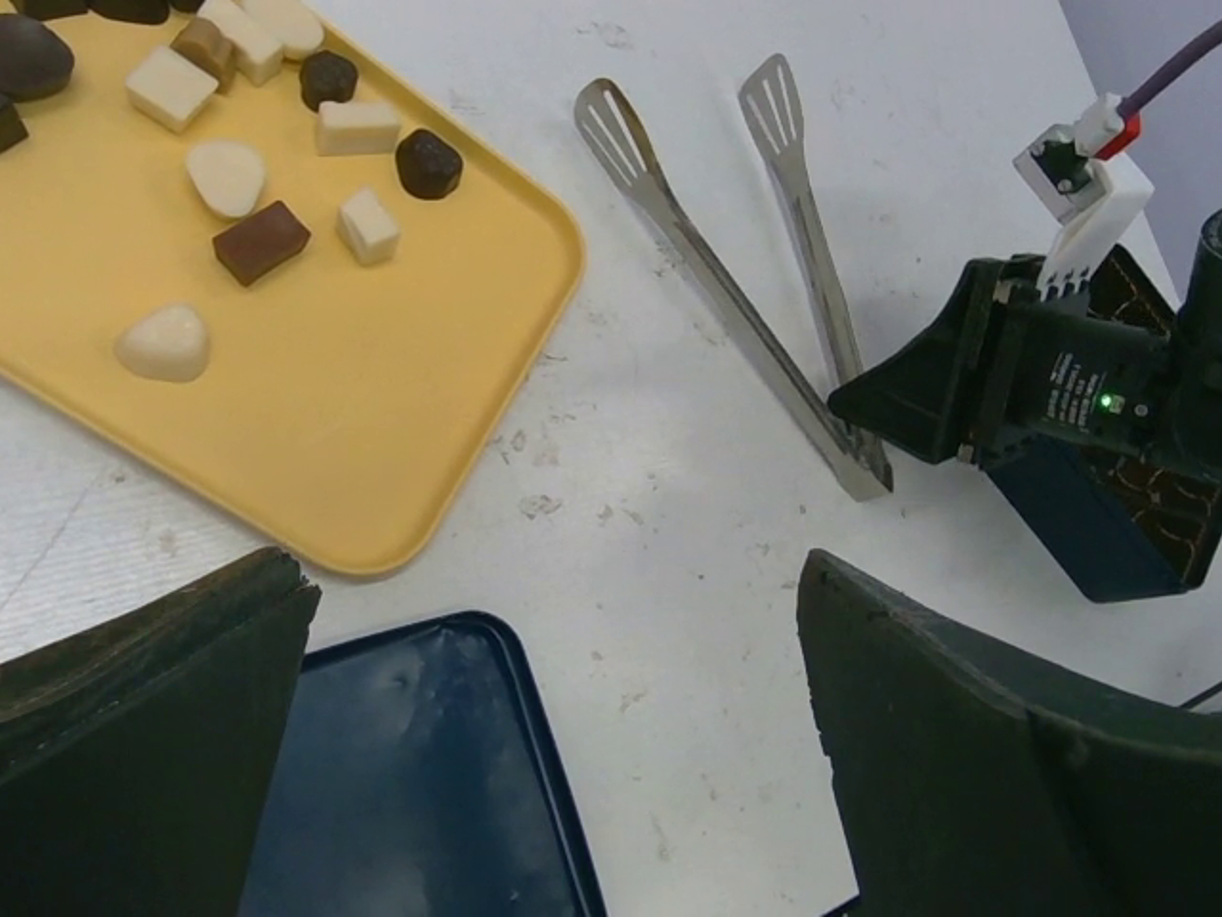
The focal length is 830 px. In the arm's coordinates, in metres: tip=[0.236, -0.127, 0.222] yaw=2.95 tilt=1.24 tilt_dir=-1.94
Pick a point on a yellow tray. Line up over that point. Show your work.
Yellow tray: pixel (21, 247)
Where the gripper would land: (329, 654)
Offset right in the picture ≈ -0.133 m
Offset up in the picture ≈ 0.148 m
Picture right, in the arm's axes = (cos(yaw), sin(yaw)) = (cos(2.95), sin(2.95)) = (-0.982, 0.190)
Picture up, in the arm's axes = (-sin(yaw), cos(yaw)) = (-0.190, -0.982)
Move = offset right · picture right + offset up · picture up = -0.133 · (-0.982, 0.190) + 0.148 · (-0.190, -0.982) = (0.102, -0.171) m
Target = tip + move = (0.236, -0.127) + (0.102, -0.171) = (0.338, -0.298) m
Length of the move = √(0.102² + (-0.171)²) = 0.199 m
Already lined up (within 0.02 m)? 0.199 ≥ 0.02, so no
